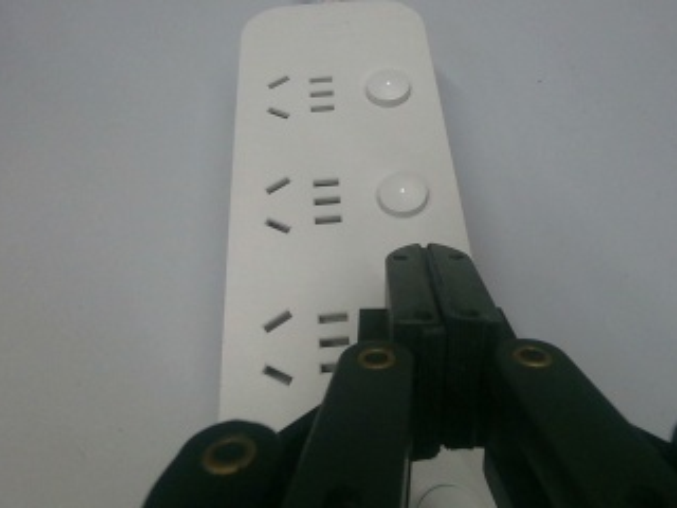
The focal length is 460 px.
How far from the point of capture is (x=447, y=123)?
0.609ft

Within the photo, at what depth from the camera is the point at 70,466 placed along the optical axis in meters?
0.138

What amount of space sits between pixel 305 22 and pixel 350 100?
42mm

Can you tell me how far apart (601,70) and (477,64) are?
0.181ft

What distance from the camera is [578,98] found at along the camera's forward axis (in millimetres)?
187

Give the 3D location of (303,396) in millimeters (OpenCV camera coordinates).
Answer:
(-8, 34, 111)

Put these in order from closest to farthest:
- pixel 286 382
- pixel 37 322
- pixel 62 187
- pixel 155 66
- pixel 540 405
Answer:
1. pixel 540 405
2. pixel 286 382
3. pixel 37 322
4. pixel 62 187
5. pixel 155 66

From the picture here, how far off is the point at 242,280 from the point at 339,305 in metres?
0.027

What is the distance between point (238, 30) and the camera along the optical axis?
218 mm

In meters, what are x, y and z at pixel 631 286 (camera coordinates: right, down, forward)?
(0.101, 0.011, 0.150)

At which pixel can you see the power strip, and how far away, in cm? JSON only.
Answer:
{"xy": [335, 191], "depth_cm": 13.7}

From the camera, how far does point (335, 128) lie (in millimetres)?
147

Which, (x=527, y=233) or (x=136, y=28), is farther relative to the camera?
(x=136, y=28)

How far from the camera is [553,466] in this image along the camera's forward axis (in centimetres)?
5.1

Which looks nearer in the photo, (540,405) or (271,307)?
(540,405)

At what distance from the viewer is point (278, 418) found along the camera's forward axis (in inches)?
4.22

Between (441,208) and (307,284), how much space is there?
0.144 feet

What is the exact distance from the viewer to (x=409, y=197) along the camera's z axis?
13.2 cm
